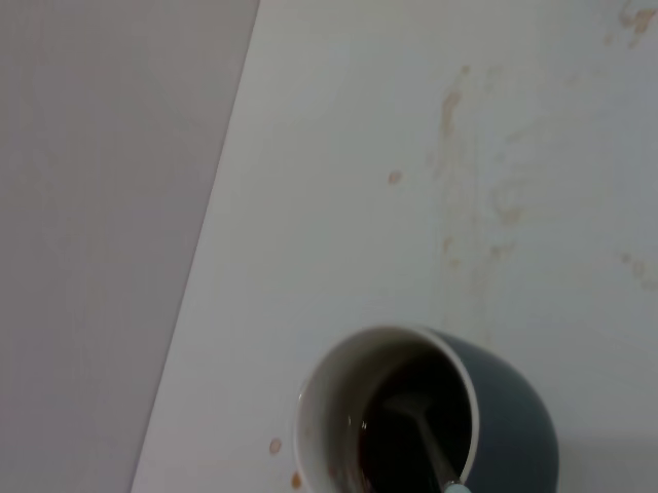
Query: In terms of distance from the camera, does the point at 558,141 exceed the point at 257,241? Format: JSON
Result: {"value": false}
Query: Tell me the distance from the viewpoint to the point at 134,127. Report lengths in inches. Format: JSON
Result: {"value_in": 17.5}
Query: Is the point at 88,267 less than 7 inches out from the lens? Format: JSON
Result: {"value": false}
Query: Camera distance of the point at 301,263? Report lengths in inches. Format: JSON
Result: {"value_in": 16.2}
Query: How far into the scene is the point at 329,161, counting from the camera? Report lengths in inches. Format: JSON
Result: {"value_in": 17.1}
